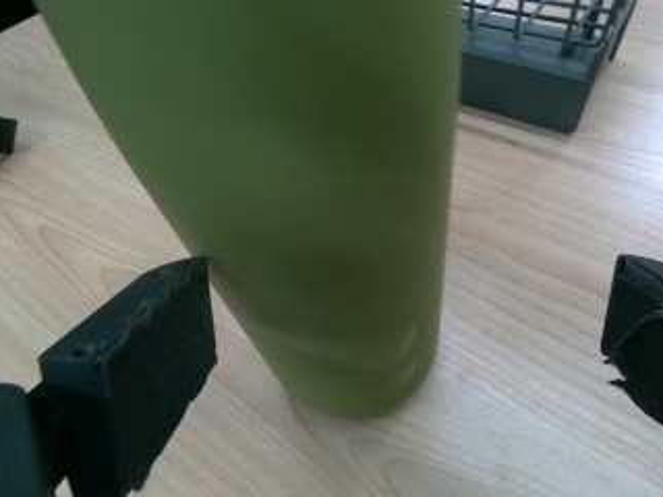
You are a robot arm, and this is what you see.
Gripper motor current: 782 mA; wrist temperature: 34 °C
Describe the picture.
A tall green object stands on a light wood-grain surface between two dark gripper fingers, with part of a dark item with a wire grid behind it.

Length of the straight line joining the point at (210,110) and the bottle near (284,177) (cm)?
1.7 centimetres

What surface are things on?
A light wood-grain surface

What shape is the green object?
Roughly cylindrical

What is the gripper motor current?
The gripper motor current is 782 mA.

